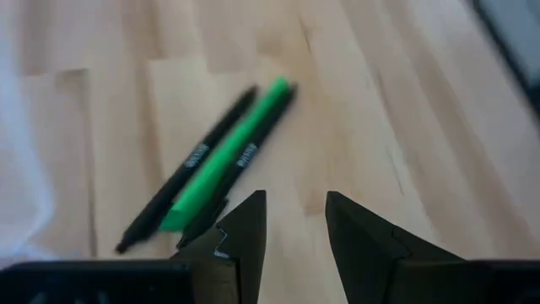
- What is the distance between the camera and the point at (12,165) in inches? Number only.
= 7.0
- Depth estimate for the point at (370,171), please. Use inches. Number only.
= 8.4
- depth of the point at (115,173)
Use inches. Number only.
= 7.3
- From where this photo was taken, how far away is the point at (223,81) in inches? Number only.
= 8.7
